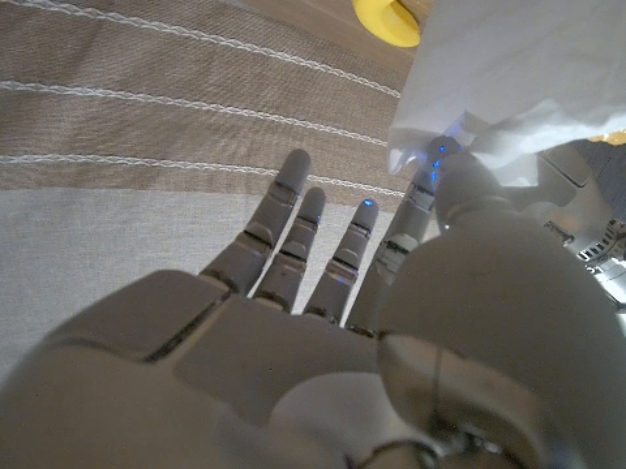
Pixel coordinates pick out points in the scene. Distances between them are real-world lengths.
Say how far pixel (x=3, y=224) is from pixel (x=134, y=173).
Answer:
Roughly 23.3 cm
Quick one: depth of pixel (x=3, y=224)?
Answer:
Roughly 58.1 cm
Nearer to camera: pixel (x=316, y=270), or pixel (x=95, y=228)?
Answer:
Pixel (x=95, y=228)
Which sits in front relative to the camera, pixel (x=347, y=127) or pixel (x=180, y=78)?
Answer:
Pixel (x=180, y=78)
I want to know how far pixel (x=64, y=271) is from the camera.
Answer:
Roughly 63.7 cm
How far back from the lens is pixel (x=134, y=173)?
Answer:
Roughly 60.0 cm
